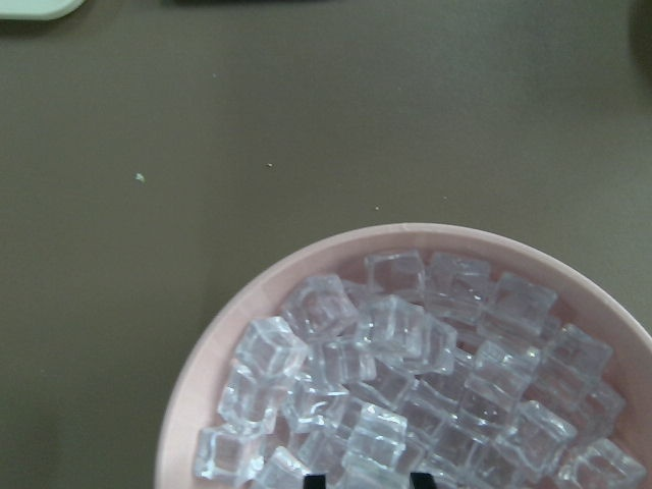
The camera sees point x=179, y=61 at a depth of 11.9 in.
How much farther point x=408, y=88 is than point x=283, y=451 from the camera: 2.7 in.
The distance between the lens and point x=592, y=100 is 10.6 in.
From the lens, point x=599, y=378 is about 7.5 in away.
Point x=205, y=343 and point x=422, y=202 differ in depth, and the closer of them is point x=205, y=343.
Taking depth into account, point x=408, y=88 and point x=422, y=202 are 2.7 in apart.
